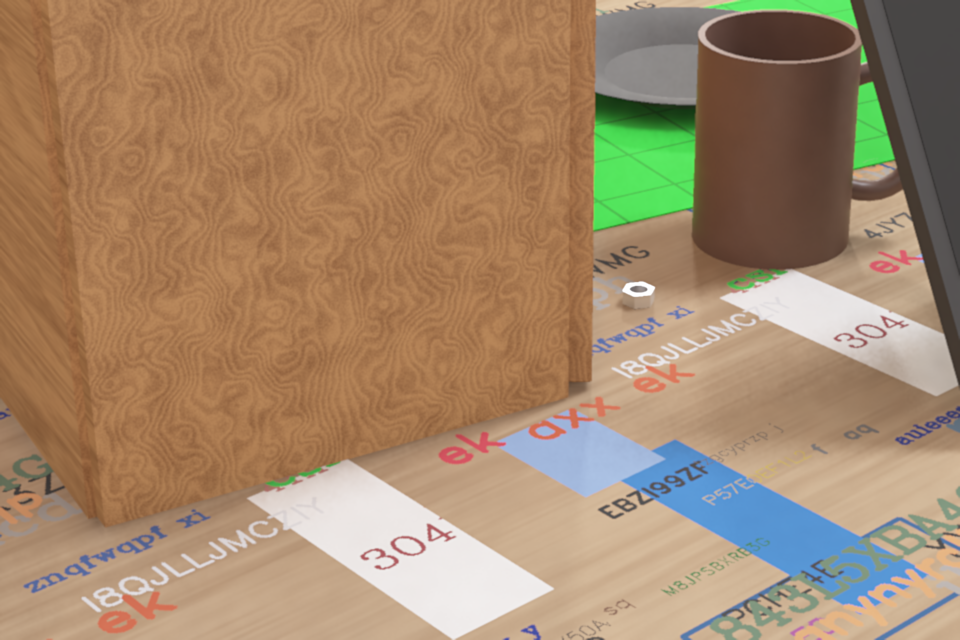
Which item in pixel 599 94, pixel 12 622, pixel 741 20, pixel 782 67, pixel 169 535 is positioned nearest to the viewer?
pixel 12 622

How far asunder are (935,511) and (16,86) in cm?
37.3

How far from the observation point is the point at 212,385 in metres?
0.801

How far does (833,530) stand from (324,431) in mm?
199

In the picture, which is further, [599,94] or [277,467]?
[599,94]

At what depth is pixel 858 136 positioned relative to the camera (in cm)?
114.0

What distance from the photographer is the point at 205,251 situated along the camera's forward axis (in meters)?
0.777

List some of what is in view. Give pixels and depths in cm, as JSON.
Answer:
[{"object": "mug", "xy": [778, 138], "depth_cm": 96.8}]

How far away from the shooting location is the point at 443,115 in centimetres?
80.3

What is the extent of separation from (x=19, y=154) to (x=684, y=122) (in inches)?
18.85

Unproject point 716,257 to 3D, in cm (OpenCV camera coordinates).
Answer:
(11.1, -2.9, 100.8)

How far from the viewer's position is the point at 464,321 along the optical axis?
0.846 metres

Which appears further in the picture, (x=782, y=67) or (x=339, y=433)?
(x=782, y=67)

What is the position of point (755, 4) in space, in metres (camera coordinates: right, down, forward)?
(0.172, -0.197, 1.339)

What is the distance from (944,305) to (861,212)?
21.4 cm

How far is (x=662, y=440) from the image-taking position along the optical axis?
0.857 m

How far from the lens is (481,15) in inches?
31.27

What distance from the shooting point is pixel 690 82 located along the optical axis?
1.205 meters
